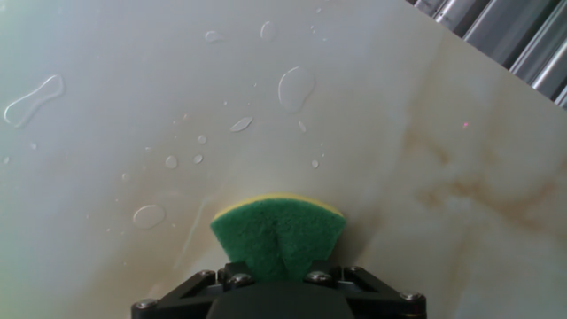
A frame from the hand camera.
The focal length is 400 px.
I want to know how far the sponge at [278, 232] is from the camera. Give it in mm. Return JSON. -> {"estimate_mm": 178}
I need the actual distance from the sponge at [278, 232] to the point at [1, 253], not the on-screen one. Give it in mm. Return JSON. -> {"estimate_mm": 195}
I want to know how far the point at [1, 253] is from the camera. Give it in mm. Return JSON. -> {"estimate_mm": 255}
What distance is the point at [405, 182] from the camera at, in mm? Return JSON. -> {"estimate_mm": 268}
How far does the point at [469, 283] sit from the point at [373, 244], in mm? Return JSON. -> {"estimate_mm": 73}
